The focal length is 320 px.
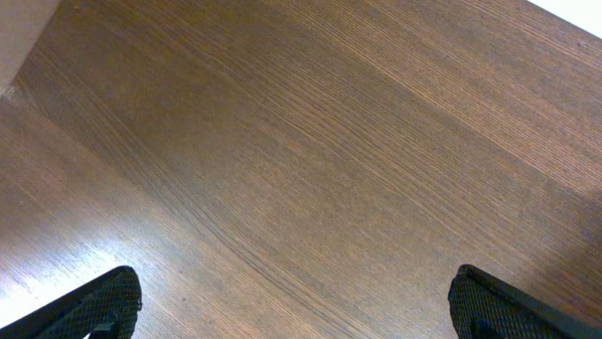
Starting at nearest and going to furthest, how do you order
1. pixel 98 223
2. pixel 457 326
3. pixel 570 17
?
pixel 457 326 → pixel 570 17 → pixel 98 223

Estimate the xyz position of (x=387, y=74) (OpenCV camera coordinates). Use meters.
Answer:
(0.099, -0.109, 0.366)

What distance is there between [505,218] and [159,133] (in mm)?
410

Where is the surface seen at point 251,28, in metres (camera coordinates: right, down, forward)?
(-0.060, -0.172, 0.391)

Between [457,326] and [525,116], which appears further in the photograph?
[525,116]

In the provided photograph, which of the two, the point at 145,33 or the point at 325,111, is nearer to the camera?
the point at 325,111

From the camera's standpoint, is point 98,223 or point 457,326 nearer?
point 457,326

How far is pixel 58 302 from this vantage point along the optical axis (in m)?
0.07

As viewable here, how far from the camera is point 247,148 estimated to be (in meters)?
0.38

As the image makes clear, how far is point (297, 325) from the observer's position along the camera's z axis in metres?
0.36

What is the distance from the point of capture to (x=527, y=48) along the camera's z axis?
0.35 metres

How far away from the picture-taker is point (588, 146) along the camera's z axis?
33.3 centimetres

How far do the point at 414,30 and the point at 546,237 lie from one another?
0.26m

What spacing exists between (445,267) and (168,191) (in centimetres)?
33.2

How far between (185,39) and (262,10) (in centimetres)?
10.4

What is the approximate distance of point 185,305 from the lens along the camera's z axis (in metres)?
0.39

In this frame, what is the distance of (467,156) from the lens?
1.146ft

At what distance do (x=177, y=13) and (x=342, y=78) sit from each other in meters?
0.23

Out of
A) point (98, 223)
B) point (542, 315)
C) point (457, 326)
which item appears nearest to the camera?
point (542, 315)

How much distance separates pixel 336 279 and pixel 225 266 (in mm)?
131

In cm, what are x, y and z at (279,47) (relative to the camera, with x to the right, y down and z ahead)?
(-2.6, -14.6, 38.5)

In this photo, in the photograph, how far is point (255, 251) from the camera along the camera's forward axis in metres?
0.38

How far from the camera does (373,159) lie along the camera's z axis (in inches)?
14.29
